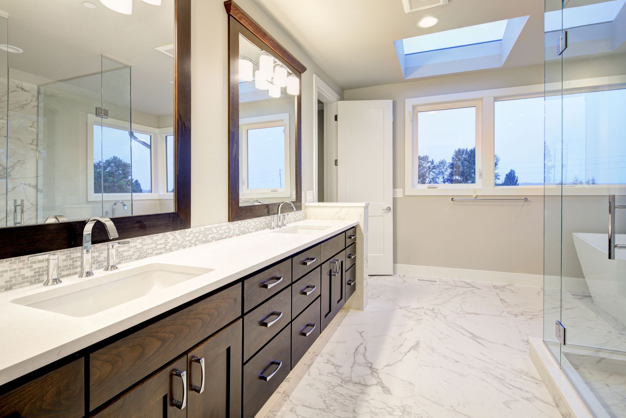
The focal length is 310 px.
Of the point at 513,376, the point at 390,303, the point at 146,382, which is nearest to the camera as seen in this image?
the point at 146,382

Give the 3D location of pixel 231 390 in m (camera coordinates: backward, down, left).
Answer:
(-1.06, 0.62, 0.28)

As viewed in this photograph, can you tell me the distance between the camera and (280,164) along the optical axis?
2.48m

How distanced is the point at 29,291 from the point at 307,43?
266cm

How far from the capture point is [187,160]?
1.55 meters

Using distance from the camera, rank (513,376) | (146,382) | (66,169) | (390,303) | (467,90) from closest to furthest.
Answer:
(146,382)
(66,169)
(513,376)
(390,303)
(467,90)

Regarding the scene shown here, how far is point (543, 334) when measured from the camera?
6.37 feet

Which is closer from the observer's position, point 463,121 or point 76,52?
point 76,52

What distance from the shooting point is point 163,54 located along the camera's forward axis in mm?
1423

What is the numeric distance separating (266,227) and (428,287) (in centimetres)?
209

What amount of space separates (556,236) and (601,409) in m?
0.83

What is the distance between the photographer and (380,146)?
375 cm

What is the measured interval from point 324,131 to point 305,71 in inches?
42.8

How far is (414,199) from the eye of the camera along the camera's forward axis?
3.85 metres

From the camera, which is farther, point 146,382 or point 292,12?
point 292,12

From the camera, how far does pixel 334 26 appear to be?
2.50 meters

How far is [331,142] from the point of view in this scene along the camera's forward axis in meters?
3.88

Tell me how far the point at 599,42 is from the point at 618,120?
16.4 inches

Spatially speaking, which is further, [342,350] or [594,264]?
[342,350]

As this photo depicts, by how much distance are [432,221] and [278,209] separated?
2250 millimetres

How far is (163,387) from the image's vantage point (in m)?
0.79

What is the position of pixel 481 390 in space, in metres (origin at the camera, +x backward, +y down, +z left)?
(-1.66, 0.97, -0.90)

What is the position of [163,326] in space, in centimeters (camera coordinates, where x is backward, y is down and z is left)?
(-79, 30, 38)
